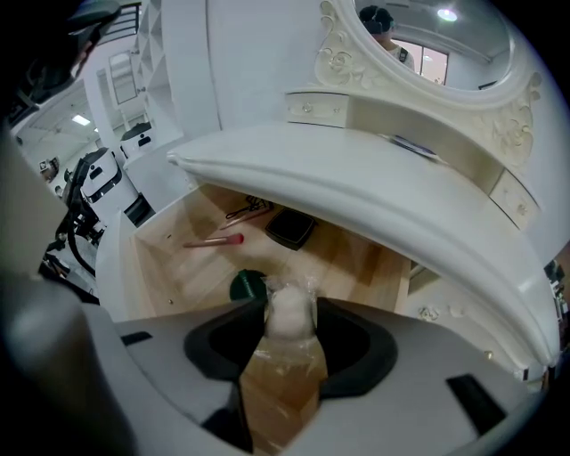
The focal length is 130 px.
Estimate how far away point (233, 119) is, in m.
0.599
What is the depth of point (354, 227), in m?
0.078
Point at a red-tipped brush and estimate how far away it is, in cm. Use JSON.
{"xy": [213, 240], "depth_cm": 21.2}
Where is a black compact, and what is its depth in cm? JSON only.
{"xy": [289, 230], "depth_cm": 21.1}
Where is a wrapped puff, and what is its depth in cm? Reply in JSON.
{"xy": [293, 322], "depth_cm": 8.6}
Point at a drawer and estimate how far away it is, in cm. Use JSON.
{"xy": [168, 257], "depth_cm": 19.1}
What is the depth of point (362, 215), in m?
0.069
